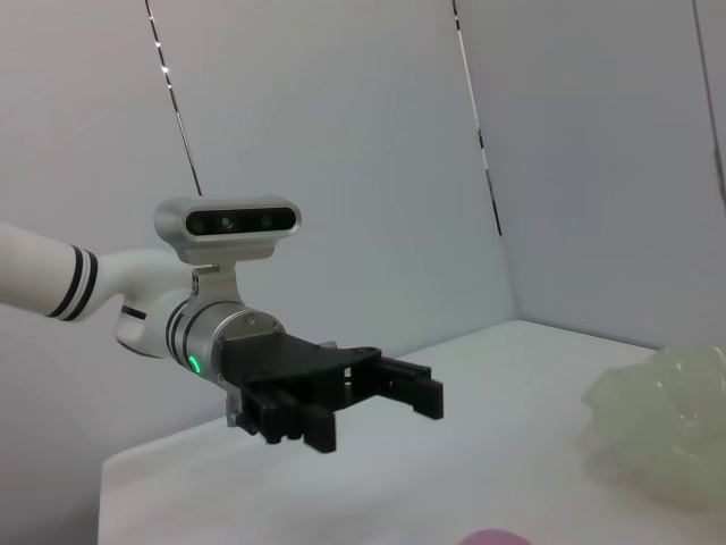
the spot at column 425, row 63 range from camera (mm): 972
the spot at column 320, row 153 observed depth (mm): 945
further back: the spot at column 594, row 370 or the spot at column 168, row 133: spot at column 168, row 133
